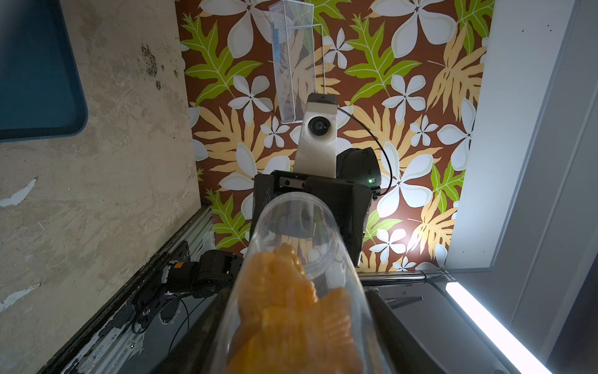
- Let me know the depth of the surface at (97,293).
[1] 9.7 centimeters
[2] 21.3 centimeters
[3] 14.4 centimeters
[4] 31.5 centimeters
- 4
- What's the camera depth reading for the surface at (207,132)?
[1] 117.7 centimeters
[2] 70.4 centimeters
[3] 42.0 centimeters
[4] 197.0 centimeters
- 2
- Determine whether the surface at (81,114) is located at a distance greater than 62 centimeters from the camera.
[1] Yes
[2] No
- 2
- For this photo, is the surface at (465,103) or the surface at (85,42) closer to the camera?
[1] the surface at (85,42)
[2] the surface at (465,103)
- 1
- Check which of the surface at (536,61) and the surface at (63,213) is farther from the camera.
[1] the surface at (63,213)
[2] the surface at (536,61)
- 2
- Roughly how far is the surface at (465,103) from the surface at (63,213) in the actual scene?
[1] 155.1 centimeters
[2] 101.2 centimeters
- 2
